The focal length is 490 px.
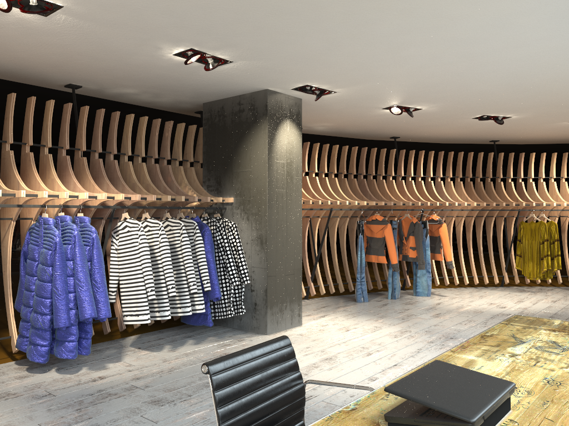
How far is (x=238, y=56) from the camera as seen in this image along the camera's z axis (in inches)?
175

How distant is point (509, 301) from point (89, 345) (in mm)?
6170

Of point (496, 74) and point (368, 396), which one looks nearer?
point (368, 396)

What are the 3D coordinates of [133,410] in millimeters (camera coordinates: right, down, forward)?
(-1047, 1424, 3407)

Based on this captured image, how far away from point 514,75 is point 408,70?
1149 mm

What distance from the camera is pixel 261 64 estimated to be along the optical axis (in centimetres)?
467

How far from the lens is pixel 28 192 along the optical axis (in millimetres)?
4398

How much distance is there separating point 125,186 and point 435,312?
4.40 meters

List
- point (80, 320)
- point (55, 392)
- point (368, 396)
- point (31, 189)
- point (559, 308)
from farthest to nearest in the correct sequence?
1. point (559, 308)
2. point (31, 189)
3. point (80, 320)
4. point (55, 392)
5. point (368, 396)

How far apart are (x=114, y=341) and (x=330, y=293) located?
3.73 m

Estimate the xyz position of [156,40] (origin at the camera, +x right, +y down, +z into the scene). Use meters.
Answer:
(-1.04, -1.34, 4.02)

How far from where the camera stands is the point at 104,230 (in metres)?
12.8

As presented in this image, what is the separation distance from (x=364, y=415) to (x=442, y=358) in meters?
0.72

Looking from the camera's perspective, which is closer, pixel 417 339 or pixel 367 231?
pixel 417 339

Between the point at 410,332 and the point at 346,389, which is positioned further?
the point at 410,332

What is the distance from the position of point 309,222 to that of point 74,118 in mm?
4168

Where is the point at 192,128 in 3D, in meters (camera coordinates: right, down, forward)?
(-1.19, -0.98, 6.36)

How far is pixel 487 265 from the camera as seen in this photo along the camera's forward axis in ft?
42.7

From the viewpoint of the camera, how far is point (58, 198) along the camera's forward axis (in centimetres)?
447

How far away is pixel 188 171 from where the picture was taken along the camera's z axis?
6.40 meters

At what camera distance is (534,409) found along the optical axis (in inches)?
60.2

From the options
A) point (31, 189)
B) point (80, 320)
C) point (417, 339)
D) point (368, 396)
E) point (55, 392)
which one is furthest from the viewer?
point (417, 339)

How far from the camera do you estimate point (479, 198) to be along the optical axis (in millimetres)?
9216
